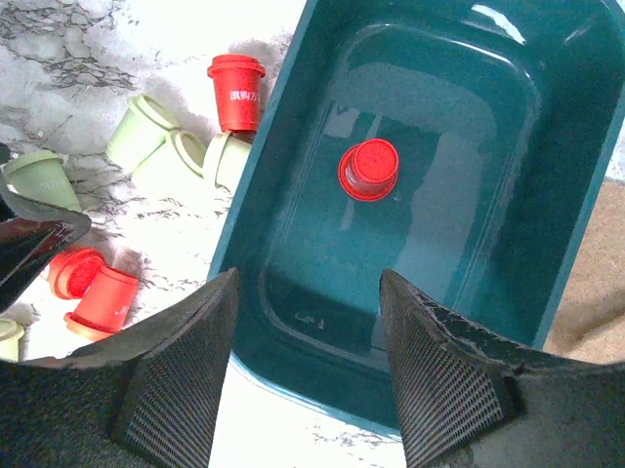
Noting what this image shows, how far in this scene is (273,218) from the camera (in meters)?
0.246

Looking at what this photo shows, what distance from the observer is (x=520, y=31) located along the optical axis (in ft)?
0.726

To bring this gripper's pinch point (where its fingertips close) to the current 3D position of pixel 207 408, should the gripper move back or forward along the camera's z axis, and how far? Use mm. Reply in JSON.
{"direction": "back", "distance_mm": 46}

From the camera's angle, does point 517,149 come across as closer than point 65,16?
Yes

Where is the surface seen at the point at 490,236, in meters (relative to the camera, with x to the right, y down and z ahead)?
(0.112, 0.000, 0.242)

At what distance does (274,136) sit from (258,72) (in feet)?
0.199

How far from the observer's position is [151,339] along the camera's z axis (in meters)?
0.082

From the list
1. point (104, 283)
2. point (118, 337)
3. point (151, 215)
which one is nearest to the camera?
point (118, 337)

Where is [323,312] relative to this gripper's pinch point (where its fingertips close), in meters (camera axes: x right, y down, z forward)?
(0.012, 0.032, 0.101)

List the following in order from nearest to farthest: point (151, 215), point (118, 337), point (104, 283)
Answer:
point (118, 337), point (104, 283), point (151, 215)

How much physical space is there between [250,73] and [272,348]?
0.542 ft

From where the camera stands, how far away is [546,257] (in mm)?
194

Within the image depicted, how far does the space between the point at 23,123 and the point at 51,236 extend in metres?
0.115

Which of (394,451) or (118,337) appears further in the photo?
(394,451)

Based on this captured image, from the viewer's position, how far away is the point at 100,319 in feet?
0.760

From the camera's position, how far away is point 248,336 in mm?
211

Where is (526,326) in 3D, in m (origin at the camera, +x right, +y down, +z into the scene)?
(0.106, 0.045, 0.190)

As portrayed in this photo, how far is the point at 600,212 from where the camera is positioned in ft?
0.779

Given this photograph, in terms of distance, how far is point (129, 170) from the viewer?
26.3 centimetres

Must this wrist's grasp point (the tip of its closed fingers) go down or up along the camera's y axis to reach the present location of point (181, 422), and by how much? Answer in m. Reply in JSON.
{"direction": "down", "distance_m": 0.023}

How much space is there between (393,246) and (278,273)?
0.076m

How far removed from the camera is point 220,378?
11.6cm

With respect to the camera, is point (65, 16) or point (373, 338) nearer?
point (373, 338)

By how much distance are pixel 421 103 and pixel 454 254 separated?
0.101 metres

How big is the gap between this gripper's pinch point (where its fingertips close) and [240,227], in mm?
65

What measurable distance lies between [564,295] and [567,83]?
0.416 ft

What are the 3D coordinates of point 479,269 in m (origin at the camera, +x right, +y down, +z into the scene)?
(0.104, 0.021, 0.242)
